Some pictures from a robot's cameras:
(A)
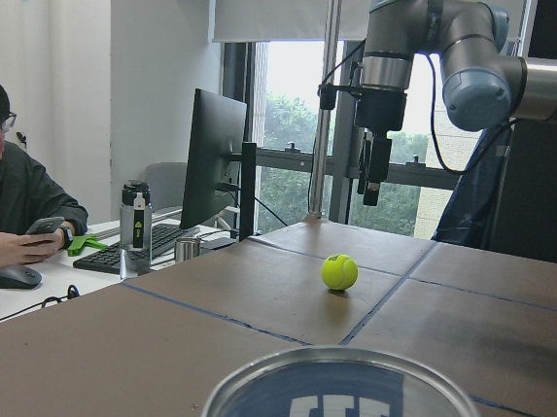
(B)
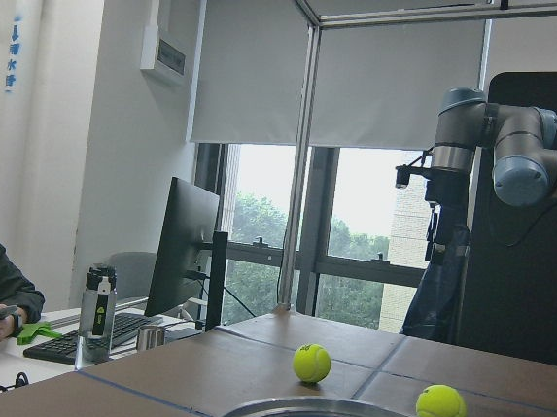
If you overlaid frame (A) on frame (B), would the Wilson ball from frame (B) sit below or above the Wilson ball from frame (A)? below
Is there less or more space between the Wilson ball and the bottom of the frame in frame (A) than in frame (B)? more
